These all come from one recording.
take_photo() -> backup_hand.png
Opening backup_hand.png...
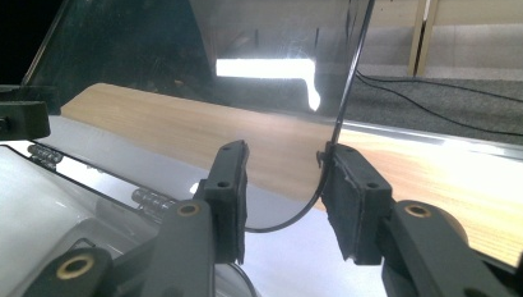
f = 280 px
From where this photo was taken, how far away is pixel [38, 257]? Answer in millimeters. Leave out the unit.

235

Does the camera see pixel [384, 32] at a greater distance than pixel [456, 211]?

Yes

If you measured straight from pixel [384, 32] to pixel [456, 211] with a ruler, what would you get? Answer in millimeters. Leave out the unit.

1560

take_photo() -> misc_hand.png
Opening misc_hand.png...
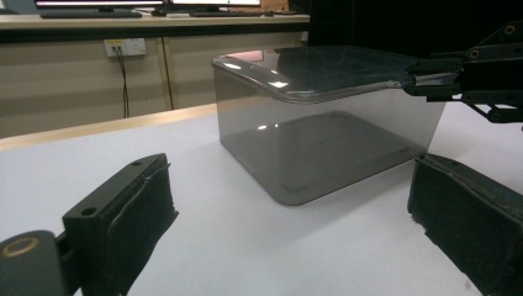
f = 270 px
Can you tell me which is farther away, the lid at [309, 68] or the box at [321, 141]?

lid

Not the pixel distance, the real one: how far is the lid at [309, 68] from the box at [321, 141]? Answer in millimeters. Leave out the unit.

79

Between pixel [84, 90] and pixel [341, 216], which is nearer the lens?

pixel [341, 216]

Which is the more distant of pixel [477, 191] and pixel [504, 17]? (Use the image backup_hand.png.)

pixel [504, 17]

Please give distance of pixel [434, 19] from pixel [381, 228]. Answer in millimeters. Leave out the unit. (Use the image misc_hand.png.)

1291

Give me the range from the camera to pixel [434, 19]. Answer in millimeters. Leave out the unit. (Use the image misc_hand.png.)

1142

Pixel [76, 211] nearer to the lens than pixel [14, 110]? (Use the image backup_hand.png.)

No

